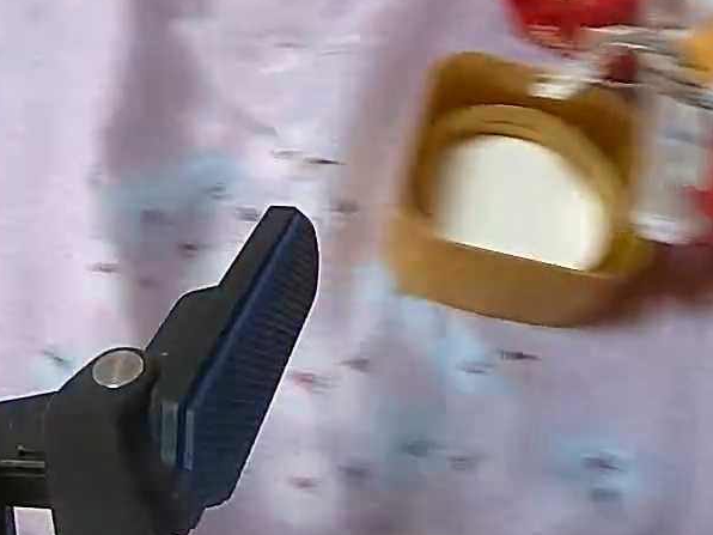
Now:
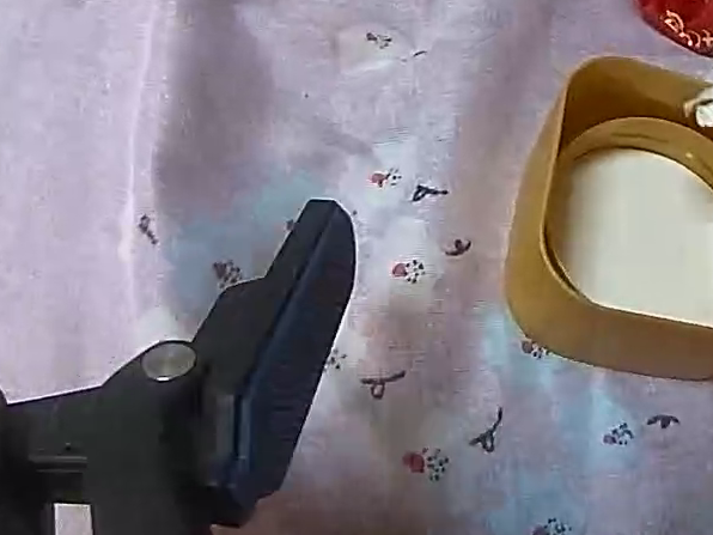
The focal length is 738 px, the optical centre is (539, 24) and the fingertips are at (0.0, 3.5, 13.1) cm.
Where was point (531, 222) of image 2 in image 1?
[406, 185]
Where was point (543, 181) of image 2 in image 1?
[413, 150]
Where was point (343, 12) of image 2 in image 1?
[262, 25]
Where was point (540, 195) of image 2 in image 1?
[410, 161]
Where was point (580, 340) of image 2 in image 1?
[446, 287]
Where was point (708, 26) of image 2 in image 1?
[566, 32]
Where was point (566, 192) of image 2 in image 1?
[437, 162]
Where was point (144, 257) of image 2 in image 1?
[92, 212]
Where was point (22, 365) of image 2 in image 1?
out of view
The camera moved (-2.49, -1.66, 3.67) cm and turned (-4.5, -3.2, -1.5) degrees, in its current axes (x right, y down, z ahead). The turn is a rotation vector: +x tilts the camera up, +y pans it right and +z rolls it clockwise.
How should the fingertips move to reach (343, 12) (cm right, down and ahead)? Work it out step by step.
In image 1: (262, 25)
Lens distortion: small
With the camera's turn undone = (262, 25) rotated by (4.5, 3.2, 1.5) degrees = (308, -39)
Parallax in y = -39 - 12 = -51 px
Pixels from centre = -39 - 24 = -63 px
Depth = (focal length * move down - pixels from centre * move ahead) / parallax = (738 * (-1.66) - (-63) * 3.67) / (-51) = (-1225.08 - (-231.21)) / (-51) = -993.87 / (-51) = 19.5 cm
Right of the camera = (x - centre x) * depth / focal length = (343 - 539) * 19.5 / 738 = -5.2 cm
Down from the camera = (y - centre y) * depth / focal length = (12 - 24) * 19.5 / 738 = -0.3 cm
From the fingertips = (right, down, depth) - fingertips = (-5.2, -0.3, 19.5) - (0.0, 3.5, 13.1) = (-5.2, -3.8, 6.4) cm
Would the fingertips close on that exact spot? no
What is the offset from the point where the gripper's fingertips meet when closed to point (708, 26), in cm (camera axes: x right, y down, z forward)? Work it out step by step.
In image 1: (566, 32)
Lens distortion: small
With the camera's turn undone = (566, 32) rotated by (4.5, 3.2, 1.5) degrees = (608, -25)
Parallax in x = 608 - 708 = -100 px
Pixels from centre = 608 - 539 = 69 px
Depth = (focal length * move right - pixels from centre * move ahead) / parallax = (738 * (-2.49) - 69 * 3.67) / (-100) = (-1837.62 - 253.23) / (-100) = -2090.85 / (-100) = 20.9 cm
Right of the camera = (x - centre x) * depth / focal length = (708 - 539) * 20.9 / 738 = 4.8 cm
Down from the camera = (y - centre y) * depth / focal length = (26 - 24) * 20.9 / 738 = 0.1 cm
From the fingertips = (right, down, depth) - fingertips = (4.8, 0.1, 20.9) - (0.0, 3.5, 13.1) = (4.8, -3.4, 7.8) cm
Would the fingertips close on that exact spot? no
